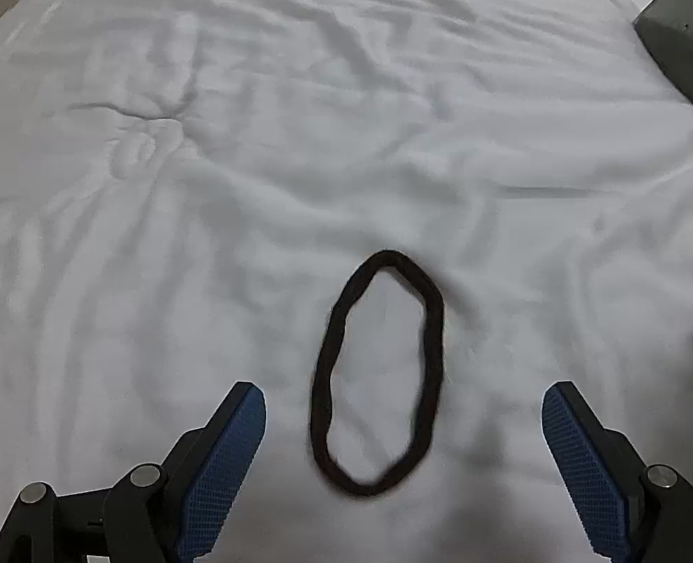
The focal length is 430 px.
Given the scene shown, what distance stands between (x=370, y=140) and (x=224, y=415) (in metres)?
0.130

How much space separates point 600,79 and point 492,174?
108 millimetres

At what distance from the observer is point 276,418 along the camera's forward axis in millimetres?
140

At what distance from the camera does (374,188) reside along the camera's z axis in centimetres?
16.9

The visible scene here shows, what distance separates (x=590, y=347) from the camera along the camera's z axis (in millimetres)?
137

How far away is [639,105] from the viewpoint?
17.9cm

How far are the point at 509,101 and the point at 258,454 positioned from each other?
0.615 feet

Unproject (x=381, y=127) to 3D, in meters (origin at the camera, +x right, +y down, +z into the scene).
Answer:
(0.014, -0.068, 0.181)

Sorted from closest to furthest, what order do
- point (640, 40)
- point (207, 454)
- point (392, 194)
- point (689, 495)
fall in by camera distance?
1. point (689, 495)
2. point (207, 454)
3. point (392, 194)
4. point (640, 40)

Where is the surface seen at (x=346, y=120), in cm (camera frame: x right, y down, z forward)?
(-0.1, -7.3, 18.5)

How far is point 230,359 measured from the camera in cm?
14.8

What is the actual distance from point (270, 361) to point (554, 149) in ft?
0.488

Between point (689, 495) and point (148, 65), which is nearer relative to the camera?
point (689, 495)

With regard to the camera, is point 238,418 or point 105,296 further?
point 105,296

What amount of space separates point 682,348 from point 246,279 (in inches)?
6.86

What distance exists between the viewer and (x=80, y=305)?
0.156 m

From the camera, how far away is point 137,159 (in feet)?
0.605

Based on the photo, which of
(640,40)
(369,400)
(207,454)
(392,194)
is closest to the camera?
(207,454)

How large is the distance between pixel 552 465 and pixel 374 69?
194mm

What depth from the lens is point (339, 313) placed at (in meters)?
0.150

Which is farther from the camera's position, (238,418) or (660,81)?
(660,81)

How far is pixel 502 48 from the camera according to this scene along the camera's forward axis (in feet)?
0.660

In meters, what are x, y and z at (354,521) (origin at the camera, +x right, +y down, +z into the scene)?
(0.001, 0.079, 0.125)
